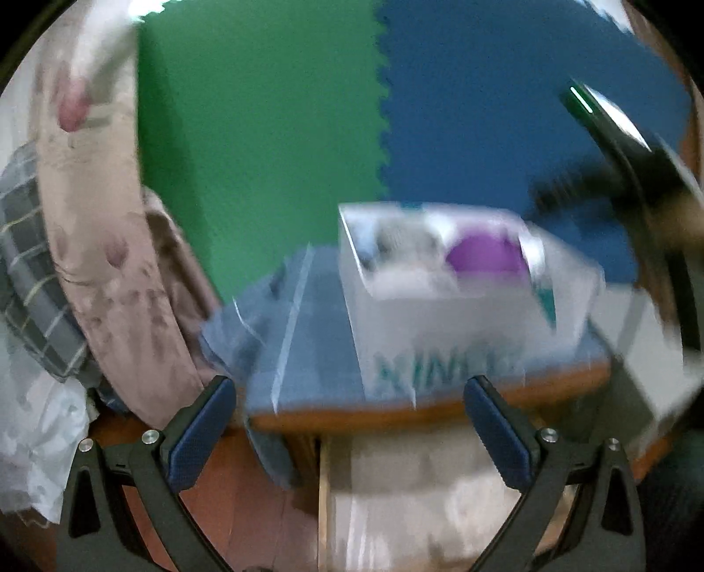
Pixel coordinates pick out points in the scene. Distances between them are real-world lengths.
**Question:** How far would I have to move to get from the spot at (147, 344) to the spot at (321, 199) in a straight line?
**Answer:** It comes to 53 cm.

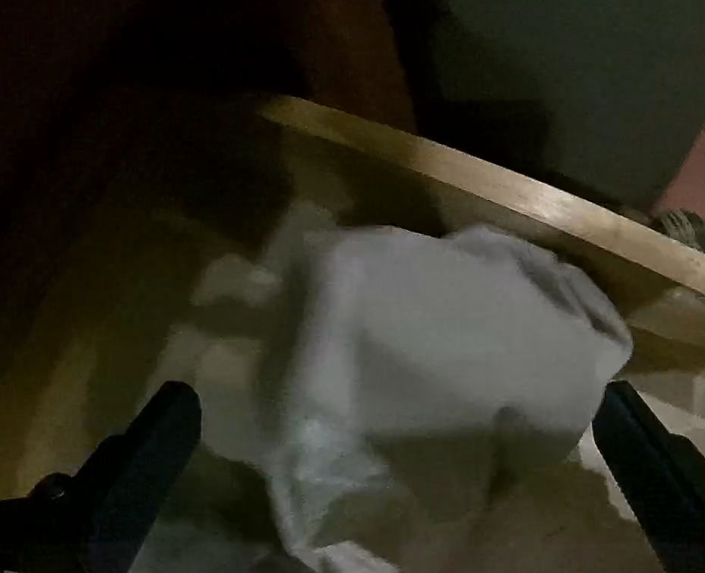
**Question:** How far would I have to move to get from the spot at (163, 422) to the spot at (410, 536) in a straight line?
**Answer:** It comes to 10 cm.

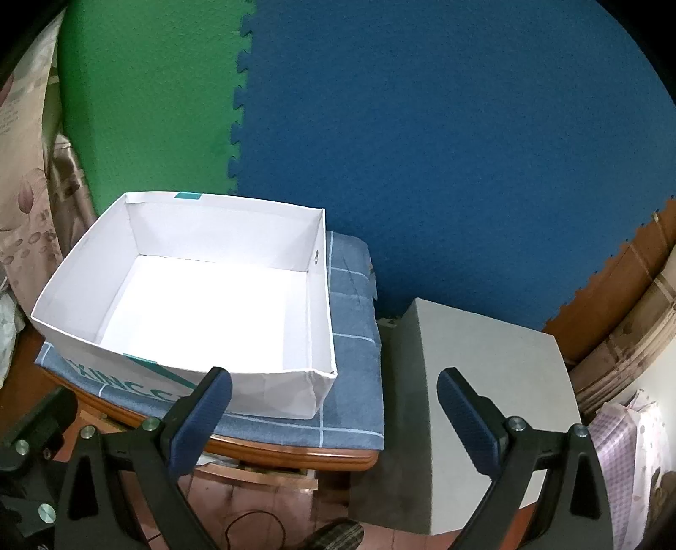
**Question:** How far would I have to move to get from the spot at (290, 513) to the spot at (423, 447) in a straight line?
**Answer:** It comes to 47 cm.

